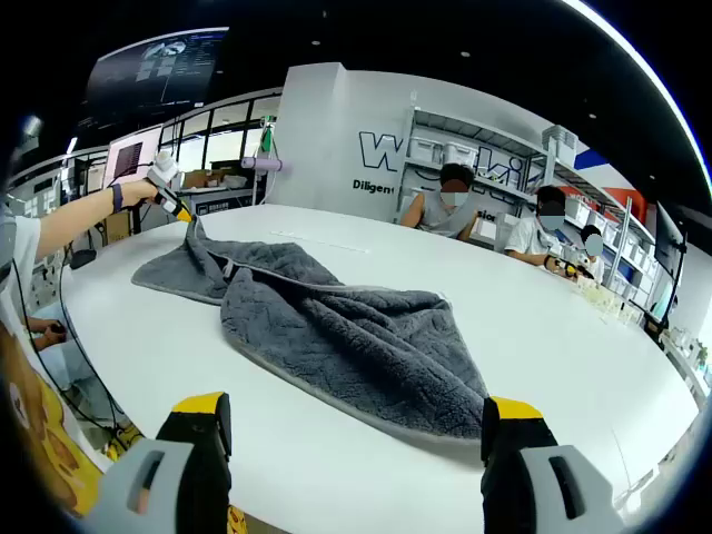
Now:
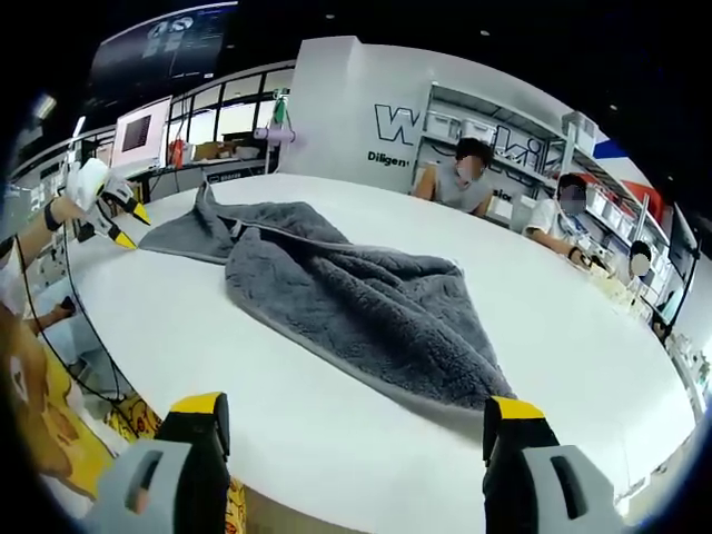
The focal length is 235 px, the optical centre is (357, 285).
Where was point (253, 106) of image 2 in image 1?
[240, 133]
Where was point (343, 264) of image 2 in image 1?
[334, 305]
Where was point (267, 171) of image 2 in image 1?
[254, 202]
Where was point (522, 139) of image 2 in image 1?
[504, 158]
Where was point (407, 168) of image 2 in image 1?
[392, 195]
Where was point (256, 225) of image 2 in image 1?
[248, 266]
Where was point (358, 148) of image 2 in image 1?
[344, 176]
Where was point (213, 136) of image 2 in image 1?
[201, 163]
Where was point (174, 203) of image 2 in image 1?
[164, 235]
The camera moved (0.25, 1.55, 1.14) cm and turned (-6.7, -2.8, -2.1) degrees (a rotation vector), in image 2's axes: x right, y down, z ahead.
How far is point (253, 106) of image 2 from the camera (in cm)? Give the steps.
In image 1: (240, 133)
Lens distortion: too large to triangulate
Estimated depth ≈ 296.5 cm
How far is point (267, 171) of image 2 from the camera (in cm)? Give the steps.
In image 1: (254, 202)
Lens distortion: too large to triangulate
Estimated depth ≈ 281.8 cm
